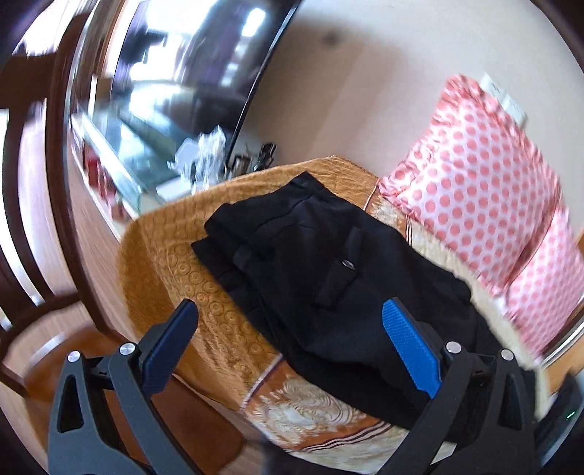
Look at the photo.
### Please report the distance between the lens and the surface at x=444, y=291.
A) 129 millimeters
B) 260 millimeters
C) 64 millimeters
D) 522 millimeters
B

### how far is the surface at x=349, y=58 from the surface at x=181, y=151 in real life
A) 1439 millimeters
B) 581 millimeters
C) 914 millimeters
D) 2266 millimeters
B

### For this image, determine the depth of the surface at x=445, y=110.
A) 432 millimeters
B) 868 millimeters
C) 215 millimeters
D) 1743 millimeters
A

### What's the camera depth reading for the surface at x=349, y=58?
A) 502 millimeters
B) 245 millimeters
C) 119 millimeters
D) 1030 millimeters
A

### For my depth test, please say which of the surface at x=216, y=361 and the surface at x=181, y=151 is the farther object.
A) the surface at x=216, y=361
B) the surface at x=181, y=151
B

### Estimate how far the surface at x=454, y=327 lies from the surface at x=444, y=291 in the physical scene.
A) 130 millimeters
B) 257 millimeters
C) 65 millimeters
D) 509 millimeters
C

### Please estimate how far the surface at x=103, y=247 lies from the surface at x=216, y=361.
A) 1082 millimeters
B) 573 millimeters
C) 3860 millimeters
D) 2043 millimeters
A

